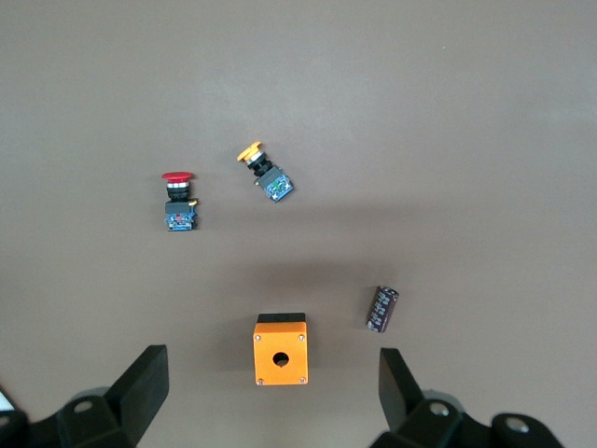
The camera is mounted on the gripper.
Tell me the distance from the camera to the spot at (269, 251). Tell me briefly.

0.523m or so.

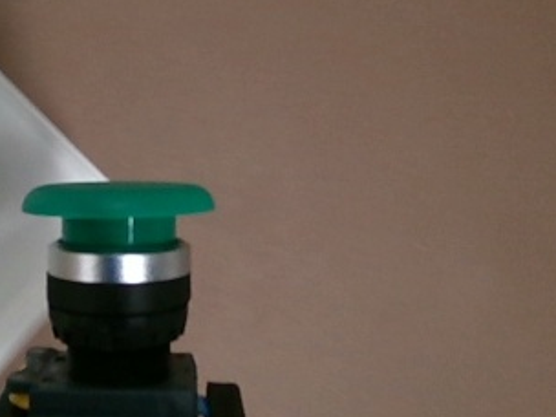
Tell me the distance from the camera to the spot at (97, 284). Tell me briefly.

0.133m or so.

